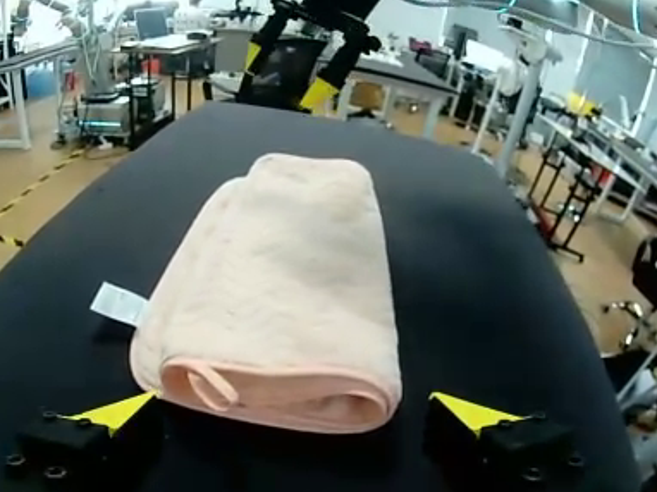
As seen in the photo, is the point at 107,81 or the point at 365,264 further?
the point at 107,81

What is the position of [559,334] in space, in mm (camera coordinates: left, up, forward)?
(-273, -98, 355)

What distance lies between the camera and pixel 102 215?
36.3 centimetres

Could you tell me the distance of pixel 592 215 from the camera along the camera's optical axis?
118.05 inches

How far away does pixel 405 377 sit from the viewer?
10.92 inches

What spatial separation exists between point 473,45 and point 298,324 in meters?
3.996

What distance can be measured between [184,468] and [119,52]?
2.242m

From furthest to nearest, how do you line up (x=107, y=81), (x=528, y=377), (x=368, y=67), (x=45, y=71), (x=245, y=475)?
1. (x=45, y=71)
2. (x=107, y=81)
3. (x=368, y=67)
4. (x=528, y=377)
5. (x=245, y=475)

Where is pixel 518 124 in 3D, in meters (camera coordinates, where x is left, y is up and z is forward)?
(-1.275, 0.803, 2.095)

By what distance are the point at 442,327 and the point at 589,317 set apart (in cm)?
200.7

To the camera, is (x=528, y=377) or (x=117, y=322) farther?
(x=528, y=377)

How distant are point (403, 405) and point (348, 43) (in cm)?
33.5

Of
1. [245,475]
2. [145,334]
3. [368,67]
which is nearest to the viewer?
[245,475]

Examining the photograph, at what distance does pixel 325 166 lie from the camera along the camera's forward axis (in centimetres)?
45.9

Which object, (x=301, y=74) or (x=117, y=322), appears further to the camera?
(x=301, y=74)

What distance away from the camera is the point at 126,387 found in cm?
21.6

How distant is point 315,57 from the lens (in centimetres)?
165.9

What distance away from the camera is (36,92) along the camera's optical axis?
2687 mm

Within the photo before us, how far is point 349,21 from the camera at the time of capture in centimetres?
32.1

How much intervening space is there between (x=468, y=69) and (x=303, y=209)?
11.728 feet

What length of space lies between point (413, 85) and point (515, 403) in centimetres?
166.0

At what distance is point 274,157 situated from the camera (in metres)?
0.468

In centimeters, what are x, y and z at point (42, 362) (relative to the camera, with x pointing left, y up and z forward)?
(21.9, -8.9, 20.7)
